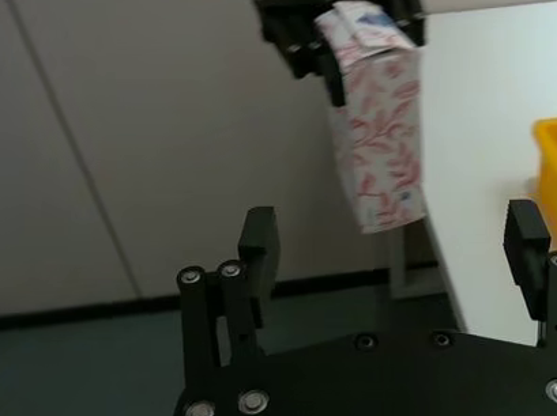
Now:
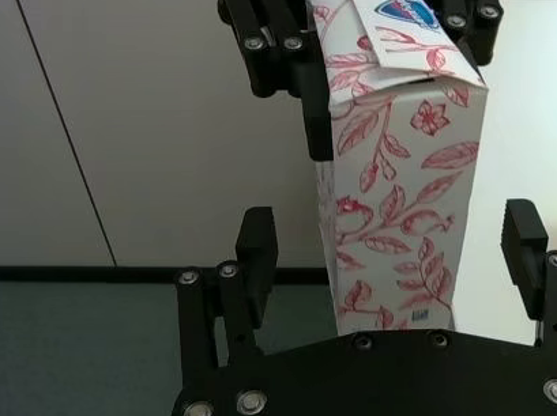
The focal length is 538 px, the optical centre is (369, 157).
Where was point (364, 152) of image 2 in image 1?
[361, 92]
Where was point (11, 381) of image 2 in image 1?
[58, 412]
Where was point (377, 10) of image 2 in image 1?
[358, 21]
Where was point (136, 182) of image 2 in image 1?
[154, 214]
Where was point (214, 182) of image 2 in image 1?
[224, 205]
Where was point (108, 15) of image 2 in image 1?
[118, 67]
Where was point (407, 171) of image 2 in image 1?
[384, 101]
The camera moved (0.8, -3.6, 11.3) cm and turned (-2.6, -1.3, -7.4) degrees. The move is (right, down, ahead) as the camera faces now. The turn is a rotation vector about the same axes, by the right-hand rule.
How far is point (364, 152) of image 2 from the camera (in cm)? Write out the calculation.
Match in image 1: (361, 92)
Lens distortion: small
Corrected for the turn = (361, 92) rotated by (2.6, 1.3, 7.4) degrees = (383, 67)
Shift in y = 67 - 152 = -85 px
Pixels from centre = 67 - 157 = -90 px
Depth = (focal length * move down - pixels from centre * move ahead) / shift = (538 * (-3.6) - (-90) * 11.3) / (-85) = (-1936.8 - (-1017)) / (-85) = -919.8 / (-85) = 10.8 cm
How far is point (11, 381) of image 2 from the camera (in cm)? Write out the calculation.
Match in image 1: (58, 412)
Lens distortion: too large to triangulate
Depth by eye: about 97.2 cm
